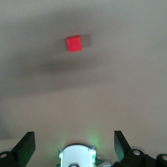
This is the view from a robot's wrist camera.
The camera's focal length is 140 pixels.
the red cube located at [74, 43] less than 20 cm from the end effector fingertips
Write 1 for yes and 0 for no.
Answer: 0
